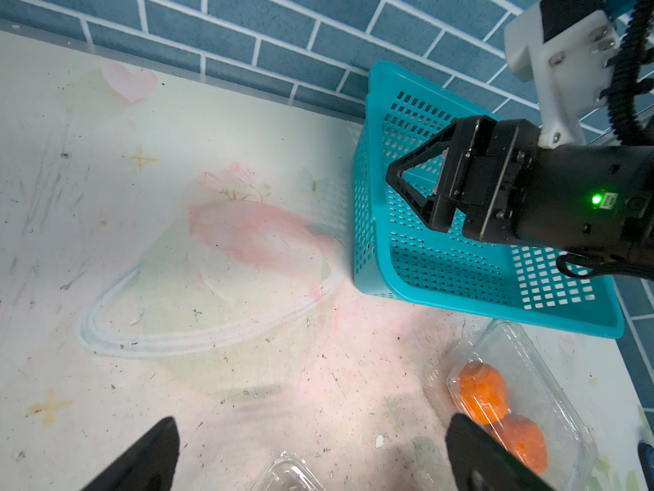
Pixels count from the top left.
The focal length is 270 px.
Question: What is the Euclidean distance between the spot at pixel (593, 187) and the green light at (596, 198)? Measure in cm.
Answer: 0.6 centimetres

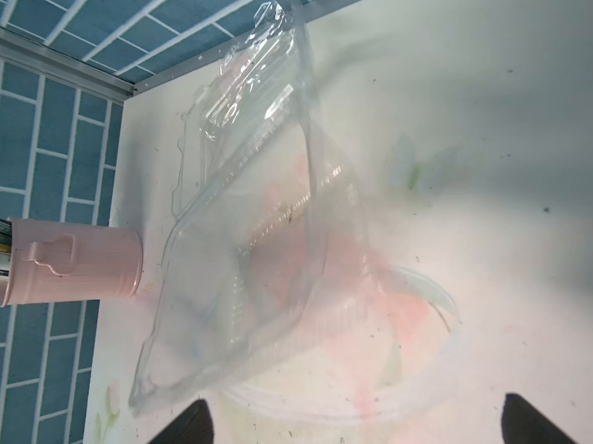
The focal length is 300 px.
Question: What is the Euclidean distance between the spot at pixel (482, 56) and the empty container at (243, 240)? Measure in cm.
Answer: 22.4 centimetres

